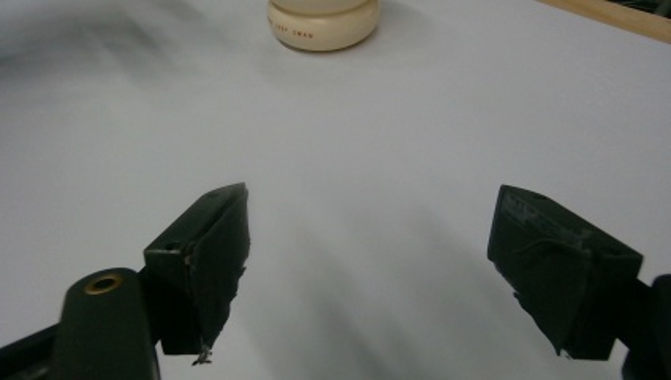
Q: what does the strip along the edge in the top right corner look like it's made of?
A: it looks like light-colored wood.
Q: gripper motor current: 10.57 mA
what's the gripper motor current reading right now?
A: the gripper motor current reads 10.57 mA.
Q: Next: the surface at column 310, row 97 or the surface at column 328, row 293, which is closer to the camera?
A: The surface at column 328, row 293 is nearer the lens.
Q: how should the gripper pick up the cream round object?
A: open wide enough to fit around it, then close gently on its sides so it doesn't slip or tip.
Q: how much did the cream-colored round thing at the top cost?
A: can't tell from a photo
Q: Which is nearer to the camera, would you say: the surface at column 272, row 73 or the surface at column 630, row 281?
A: The surface at column 630, row 281 is closest.
Q: Judge whether the spot @ column 322, row 24 lies more than 500mm away from the camera.
A: no
